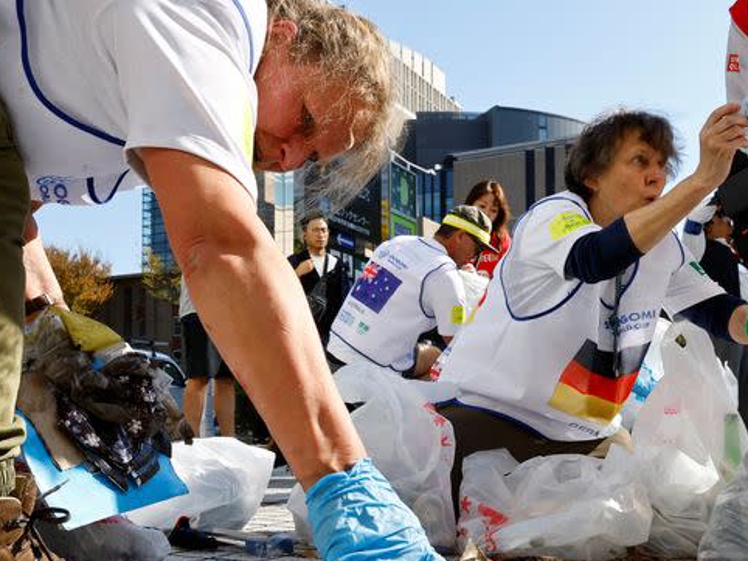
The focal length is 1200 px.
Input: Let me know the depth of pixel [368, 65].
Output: Roughly 1.60 m.
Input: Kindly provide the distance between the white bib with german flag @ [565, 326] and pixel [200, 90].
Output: Roughly 1.13 m.
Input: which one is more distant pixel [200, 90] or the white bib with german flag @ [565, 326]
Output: The white bib with german flag @ [565, 326].
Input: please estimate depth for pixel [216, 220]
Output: Roughly 1.30 m.
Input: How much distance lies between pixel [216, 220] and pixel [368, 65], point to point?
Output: Roughly 0.42 m.
